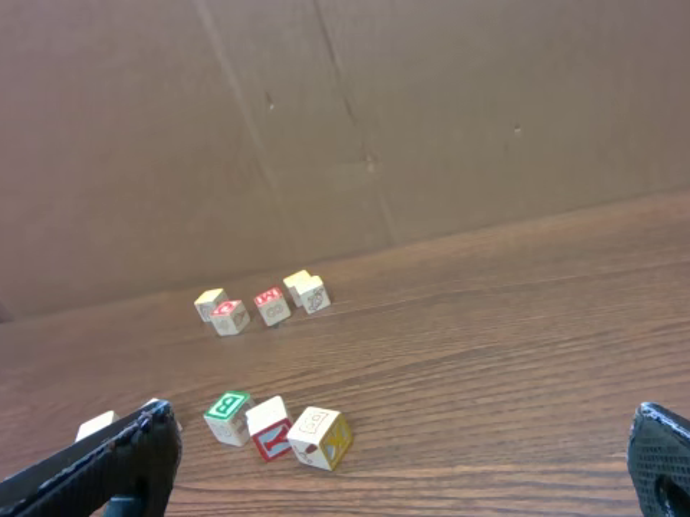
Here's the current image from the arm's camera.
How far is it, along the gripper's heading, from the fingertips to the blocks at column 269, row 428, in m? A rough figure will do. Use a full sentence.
Projected onto the approach axis, the distance from the fingertips to the blocks at column 269, row 428 comes to 0.19 meters.
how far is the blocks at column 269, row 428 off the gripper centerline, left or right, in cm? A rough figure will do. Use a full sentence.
Laterally, the blocks at column 269, row 428 lies away from the gripper tips by 10 centimeters to the left.
